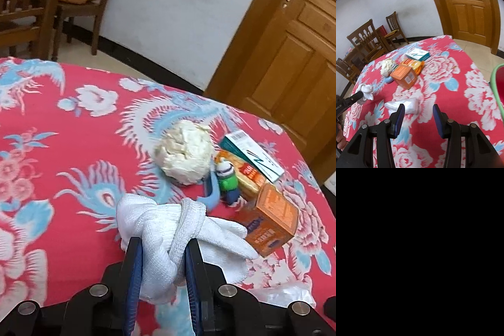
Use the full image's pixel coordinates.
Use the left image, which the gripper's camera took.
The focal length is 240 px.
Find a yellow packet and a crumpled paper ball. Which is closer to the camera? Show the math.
Yellow packet: at (248, 177), depth ≈ 26.0 cm
Crumpled paper ball: at (184, 156), depth ≈ 22.2 cm
Comparison: 22.2 < 26.0
Answer: crumpled paper ball
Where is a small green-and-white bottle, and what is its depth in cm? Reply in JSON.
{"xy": [226, 183], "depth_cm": 23.9}
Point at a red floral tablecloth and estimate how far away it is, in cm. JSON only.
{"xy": [78, 227], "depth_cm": 17.5}
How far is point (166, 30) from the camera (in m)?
1.36
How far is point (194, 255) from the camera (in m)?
0.10
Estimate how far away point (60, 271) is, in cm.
14.8
